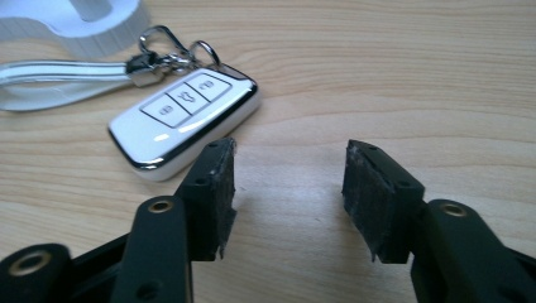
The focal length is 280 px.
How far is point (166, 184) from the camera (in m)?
0.122
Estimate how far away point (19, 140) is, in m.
0.141
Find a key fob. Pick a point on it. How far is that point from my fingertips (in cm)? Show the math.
Where the fingertips would meet: pixel (289, 167), depth ≈ 11.2 cm
Key fob: pixel (162, 130), depth ≈ 11.8 cm
Forward = object depth − fingertip depth = 11.8 − 11.2 = 0.6 cm
Right of the fingertips ≈ -5.4 cm
Down from the fingertips ≈ -1.5 cm
Straight-line distance = √(forward² + right² + down²) = √(0.6² + (-5.4)² + (-1.5)²) = 5.6 cm
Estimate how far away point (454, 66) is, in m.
0.147
